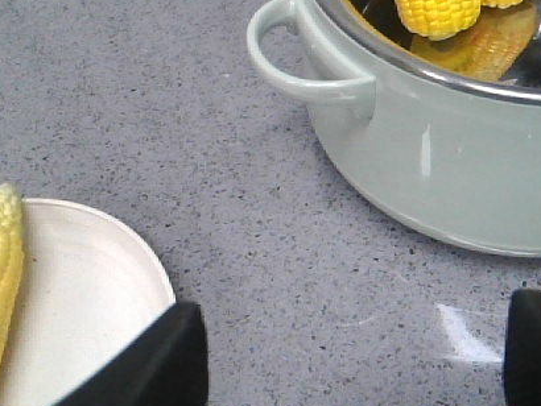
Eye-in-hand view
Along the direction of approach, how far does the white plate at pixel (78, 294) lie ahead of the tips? 20.0 centimetres.
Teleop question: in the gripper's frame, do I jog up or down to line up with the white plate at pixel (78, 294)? Down.
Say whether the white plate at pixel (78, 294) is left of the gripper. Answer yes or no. Yes.
